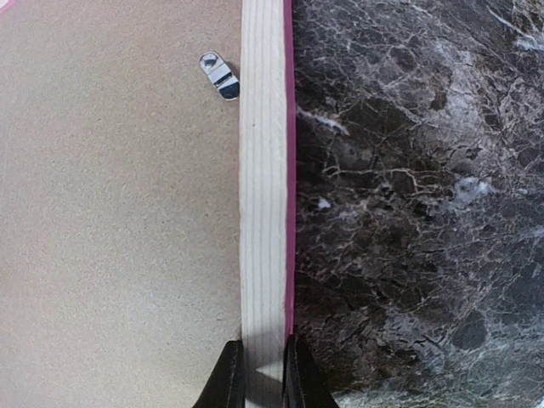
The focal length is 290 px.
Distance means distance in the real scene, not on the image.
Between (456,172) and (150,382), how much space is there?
0.495 feet

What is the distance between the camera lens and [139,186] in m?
0.101

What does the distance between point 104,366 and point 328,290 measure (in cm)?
11.3

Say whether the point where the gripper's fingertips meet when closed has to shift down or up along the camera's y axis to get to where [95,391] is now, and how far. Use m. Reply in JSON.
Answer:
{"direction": "down", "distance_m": 0.049}

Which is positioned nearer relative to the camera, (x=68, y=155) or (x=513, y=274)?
(x=513, y=274)

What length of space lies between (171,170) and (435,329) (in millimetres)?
114

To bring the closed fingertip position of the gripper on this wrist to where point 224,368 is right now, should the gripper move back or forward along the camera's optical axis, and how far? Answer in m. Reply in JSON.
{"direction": "back", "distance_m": 0.022}

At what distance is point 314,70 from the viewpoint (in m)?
0.098

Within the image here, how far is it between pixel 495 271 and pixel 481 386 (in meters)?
0.053

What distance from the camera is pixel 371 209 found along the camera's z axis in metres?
0.095

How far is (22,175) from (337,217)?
0.153 m

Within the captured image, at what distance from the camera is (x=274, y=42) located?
0.254 feet

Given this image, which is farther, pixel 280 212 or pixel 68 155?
pixel 68 155

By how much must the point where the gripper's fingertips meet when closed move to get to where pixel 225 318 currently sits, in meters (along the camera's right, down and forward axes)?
(-0.014, -0.011, 0.004)

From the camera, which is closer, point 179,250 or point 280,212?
point 280,212

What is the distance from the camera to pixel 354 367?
98mm

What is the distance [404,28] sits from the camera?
8.9 cm

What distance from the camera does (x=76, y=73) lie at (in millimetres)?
106

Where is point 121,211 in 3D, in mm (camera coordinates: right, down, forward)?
(-55, 3, 103)

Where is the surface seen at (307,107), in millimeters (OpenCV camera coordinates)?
(15, -35, 99)

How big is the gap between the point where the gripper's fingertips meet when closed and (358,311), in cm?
3.6

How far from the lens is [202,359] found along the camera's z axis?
0.330 ft

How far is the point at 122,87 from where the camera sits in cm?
10.1

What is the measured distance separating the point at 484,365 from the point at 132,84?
18.4 centimetres

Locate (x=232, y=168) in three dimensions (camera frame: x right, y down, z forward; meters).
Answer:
(-0.010, -0.012, 0.095)
